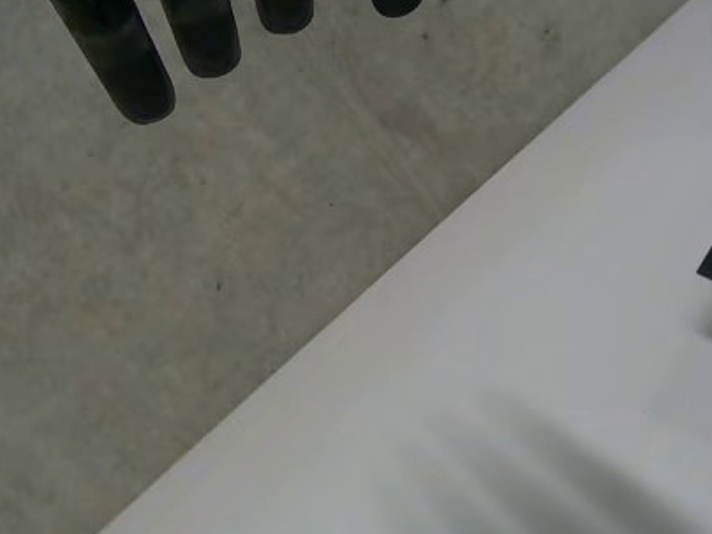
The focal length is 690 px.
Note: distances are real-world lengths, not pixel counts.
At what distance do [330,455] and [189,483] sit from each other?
19.8cm

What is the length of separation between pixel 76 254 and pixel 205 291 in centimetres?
11.4

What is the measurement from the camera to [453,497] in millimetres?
337

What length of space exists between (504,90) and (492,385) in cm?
40.6

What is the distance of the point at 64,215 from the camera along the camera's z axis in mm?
619

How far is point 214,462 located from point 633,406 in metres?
0.404

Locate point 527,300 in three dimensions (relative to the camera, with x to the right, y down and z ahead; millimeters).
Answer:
(113, 22, 448)

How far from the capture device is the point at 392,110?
0.679m

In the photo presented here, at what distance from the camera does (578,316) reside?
388mm

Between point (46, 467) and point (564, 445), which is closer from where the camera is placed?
point (564, 445)

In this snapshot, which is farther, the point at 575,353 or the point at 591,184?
the point at 591,184

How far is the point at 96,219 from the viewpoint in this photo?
2.055 feet

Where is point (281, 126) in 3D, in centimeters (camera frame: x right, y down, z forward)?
(-6.9, -13.1, 65.4)

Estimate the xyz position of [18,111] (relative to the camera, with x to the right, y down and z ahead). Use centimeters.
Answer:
(-27.9, -12.9, 59.9)

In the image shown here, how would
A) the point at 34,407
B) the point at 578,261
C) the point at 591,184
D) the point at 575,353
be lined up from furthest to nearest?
1. the point at 34,407
2. the point at 591,184
3. the point at 578,261
4. the point at 575,353

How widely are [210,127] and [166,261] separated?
0.128 meters

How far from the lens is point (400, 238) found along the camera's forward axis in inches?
27.54

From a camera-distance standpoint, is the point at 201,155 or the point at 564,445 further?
the point at 201,155

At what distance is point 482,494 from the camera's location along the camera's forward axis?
1.064 feet

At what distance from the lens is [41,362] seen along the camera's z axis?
632 millimetres

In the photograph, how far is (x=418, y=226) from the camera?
70.3 cm

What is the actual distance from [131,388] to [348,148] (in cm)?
30.2

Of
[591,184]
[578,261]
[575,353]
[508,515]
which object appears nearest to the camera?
[508,515]
